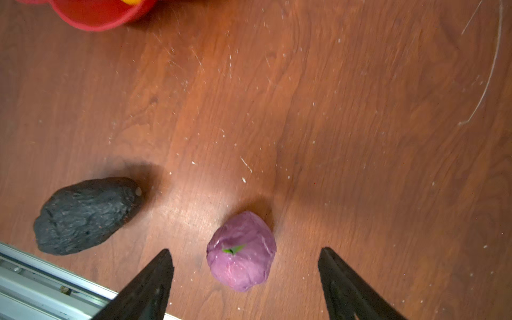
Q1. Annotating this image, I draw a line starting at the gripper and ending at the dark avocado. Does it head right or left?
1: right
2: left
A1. 2

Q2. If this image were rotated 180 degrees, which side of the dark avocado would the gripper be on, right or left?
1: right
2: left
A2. 2

